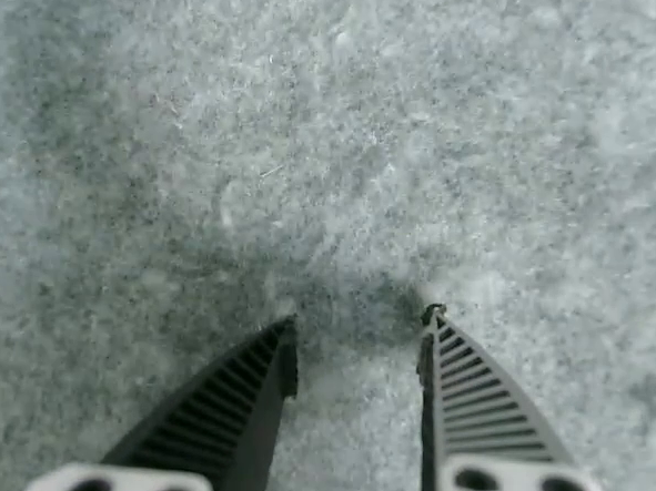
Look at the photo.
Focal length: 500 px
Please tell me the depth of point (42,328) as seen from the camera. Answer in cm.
Approximately 14.0 centimetres.
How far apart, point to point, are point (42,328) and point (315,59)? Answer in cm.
That's roughly 10.7 centimetres.
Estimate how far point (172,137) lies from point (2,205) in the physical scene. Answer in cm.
5.3 centimetres or so.
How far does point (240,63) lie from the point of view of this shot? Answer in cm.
14.2 centimetres or so.
